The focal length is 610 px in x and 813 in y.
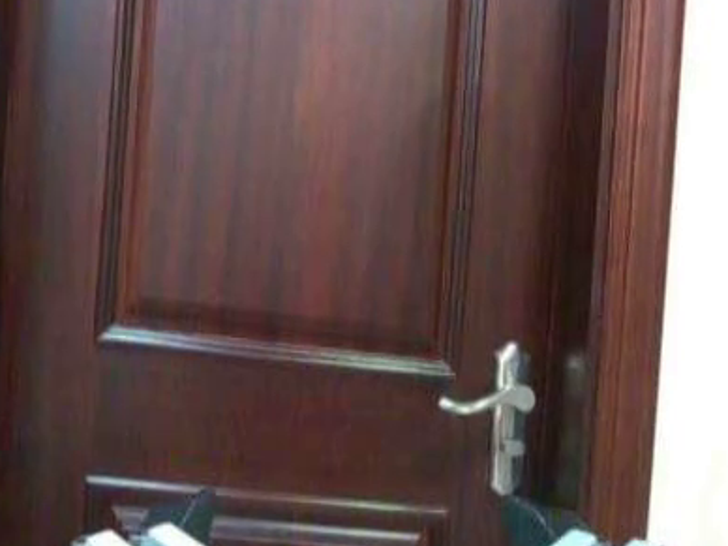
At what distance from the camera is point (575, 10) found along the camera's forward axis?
0.792 m

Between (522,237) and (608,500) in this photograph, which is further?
(522,237)

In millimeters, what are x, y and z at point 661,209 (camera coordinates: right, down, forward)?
(325, -53, 693)

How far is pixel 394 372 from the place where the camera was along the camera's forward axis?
764 mm

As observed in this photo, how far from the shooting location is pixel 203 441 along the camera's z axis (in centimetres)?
73.1

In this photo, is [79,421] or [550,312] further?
[550,312]

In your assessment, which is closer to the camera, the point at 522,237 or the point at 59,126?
the point at 59,126

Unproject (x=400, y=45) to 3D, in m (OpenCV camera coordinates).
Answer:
(0.045, -0.215, 0.781)

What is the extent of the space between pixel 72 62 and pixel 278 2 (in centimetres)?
25.4

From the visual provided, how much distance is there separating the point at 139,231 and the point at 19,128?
0.164m

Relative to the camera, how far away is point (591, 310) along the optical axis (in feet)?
2.318

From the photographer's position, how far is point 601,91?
730 mm

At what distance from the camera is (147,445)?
0.722 m

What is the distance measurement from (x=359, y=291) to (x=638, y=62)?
1.212 ft

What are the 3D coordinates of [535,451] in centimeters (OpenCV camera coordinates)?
(21.4, 16.6, 77.4)

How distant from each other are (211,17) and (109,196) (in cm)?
20.4

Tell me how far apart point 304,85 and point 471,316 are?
301 millimetres

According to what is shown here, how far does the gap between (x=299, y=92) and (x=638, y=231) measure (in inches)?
16.17

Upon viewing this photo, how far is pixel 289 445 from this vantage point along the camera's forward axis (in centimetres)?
74.5

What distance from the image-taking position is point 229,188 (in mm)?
747

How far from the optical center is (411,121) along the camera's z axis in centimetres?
78.1
